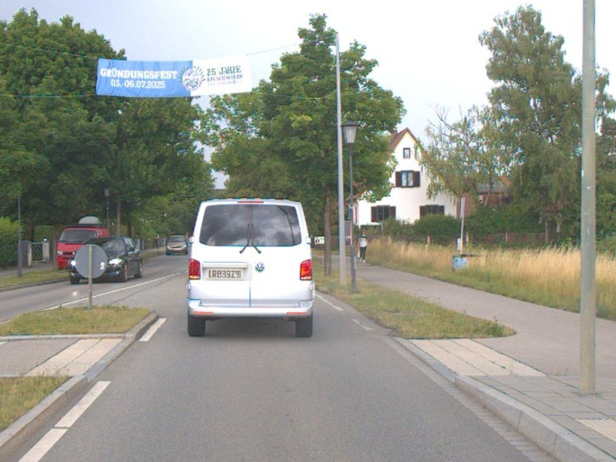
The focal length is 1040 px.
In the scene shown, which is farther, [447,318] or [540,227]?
[540,227]

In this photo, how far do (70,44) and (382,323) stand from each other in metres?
41.7

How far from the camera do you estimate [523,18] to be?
7915cm

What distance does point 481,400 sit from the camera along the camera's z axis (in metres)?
9.71

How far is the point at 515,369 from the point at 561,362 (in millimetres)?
837

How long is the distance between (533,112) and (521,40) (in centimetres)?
517

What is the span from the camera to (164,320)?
18.1 m

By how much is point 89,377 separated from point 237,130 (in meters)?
35.1

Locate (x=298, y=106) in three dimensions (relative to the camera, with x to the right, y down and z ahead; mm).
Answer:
(-297, -3707, 32504)

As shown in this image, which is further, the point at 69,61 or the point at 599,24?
the point at 69,61

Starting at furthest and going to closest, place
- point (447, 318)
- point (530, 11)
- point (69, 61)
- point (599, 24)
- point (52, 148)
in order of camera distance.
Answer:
1. point (530, 11)
2. point (69, 61)
3. point (52, 148)
4. point (447, 318)
5. point (599, 24)

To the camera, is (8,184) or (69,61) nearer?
(8,184)

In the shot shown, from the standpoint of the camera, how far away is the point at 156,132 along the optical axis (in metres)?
57.3

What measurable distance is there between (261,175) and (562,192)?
35.2 m

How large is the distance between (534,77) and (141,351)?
68.5m

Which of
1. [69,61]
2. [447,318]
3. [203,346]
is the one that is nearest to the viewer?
[203,346]

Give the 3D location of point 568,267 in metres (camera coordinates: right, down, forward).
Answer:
(6.10, 0.83, 24.77)

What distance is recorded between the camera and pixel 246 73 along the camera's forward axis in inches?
1172

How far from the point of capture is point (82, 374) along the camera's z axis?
1115 centimetres

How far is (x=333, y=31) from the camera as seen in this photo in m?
33.9

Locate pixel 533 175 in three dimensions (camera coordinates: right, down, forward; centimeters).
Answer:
(1703, -403, 7931)

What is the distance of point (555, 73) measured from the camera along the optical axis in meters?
76.4

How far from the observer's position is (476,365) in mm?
11943
